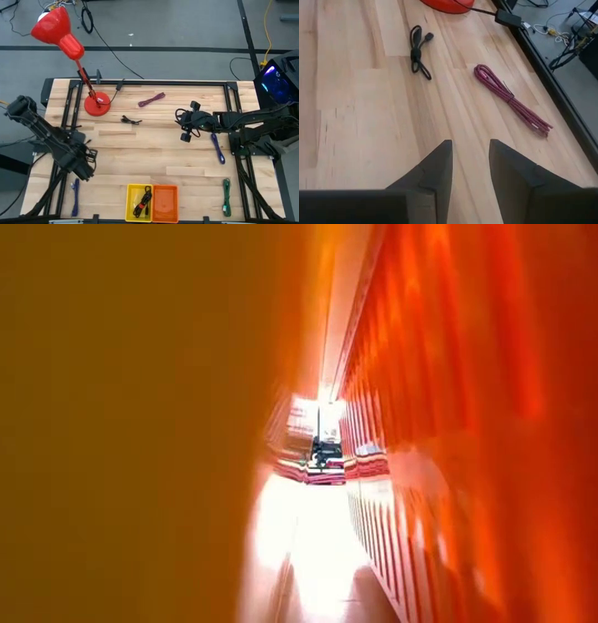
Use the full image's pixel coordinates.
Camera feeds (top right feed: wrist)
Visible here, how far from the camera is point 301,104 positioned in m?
0.25

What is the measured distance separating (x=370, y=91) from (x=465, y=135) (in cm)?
14.8

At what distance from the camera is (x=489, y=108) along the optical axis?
0.33m

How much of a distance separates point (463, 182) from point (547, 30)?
102.49 inches

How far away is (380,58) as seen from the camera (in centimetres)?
32.0

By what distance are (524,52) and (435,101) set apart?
256mm

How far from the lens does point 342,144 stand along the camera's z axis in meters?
0.24

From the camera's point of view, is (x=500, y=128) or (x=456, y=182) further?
(x=500, y=128)

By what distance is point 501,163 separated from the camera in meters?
0.09

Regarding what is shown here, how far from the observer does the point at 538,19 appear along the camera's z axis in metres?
2.44

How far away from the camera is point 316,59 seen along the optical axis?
28.7cm

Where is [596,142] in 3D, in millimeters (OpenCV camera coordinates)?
(252, 51, 333)

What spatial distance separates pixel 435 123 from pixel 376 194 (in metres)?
0.25

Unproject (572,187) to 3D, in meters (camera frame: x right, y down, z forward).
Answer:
(0.038, 0.023, 0.059)

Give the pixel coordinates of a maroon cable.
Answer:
(511, 100)

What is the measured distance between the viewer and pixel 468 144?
0.930 ft

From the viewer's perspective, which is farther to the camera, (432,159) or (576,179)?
(576,179)

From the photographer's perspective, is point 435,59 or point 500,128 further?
point 435,59
